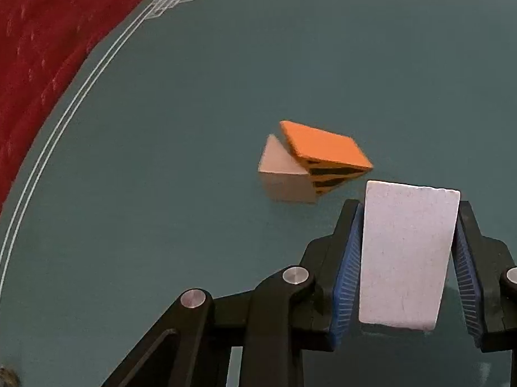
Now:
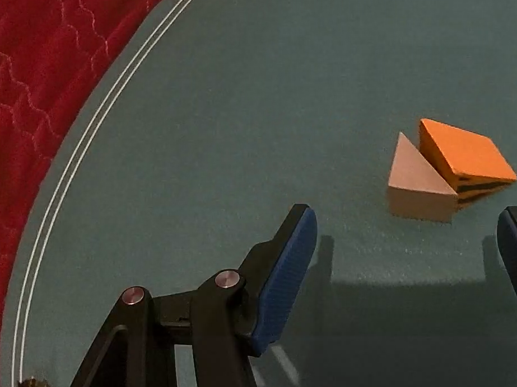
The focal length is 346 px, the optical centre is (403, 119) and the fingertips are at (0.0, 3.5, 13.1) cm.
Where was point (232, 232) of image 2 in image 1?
[156, 226]
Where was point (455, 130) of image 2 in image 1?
[312, 129]
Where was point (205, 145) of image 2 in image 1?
[137, 159]
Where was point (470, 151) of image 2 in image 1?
[322, 143]
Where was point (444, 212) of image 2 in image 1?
[308, 194]
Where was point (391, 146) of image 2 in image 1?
[264, 143]
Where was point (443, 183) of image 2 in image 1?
[299, 167]
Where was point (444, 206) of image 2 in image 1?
[305, 188]
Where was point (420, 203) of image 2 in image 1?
[288, 187]
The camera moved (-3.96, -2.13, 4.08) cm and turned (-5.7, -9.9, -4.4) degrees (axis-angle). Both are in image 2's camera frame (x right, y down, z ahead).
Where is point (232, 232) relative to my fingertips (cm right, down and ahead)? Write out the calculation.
Match in image 1: (156, 226)
Lens distortion: too large to triangulate
Depth ≈ 15.1 cm
Right of the camera ≈ -8.5 cm
Down from the camera ≈ 5.7 cm
Offset = (right, down, depth) - fingertips = (-8.5, 5.7, 15.1) - (0.0, 3.5, 13.1) = (-8.5, 2.2, 2.0) cm
Between the fingers? no
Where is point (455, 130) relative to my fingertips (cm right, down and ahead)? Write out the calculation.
Match in image 1: (312, 129)
Lens distortion: small
Corrected for the turn = (312, 129) rotated by (5.7, 9.9, 4.4) degrees = (374, 90)
Shift in x = 374 - 455 = -81 px
Pixels from centre = 374 - 403 = -29 px
Depth = (focal length * move right - pixels from centre * move ahead) / shift = (346 * (-3.96) - (-29) * 4.08) / (-81) = (-1370.16 - (-118.32)) / (-81) = -1251.84 / (-81) = 15.5 cm
Right of the camera = (x - centre x) * depth / focal length = (455 - 403) * 15.5 / 346 = 2.3 cm
Down from the camera = (y - centre y) * depth / focal length = (130 - 119) * 15.5 / 346 = 0.5 cm
Offset = (right, down, depth) - fingertips = (2.3, 0.5, 15.5) - (0.0, 3.5, 13.1) = (2.3, -3.0, 2.4) cm
Between the fingers? no
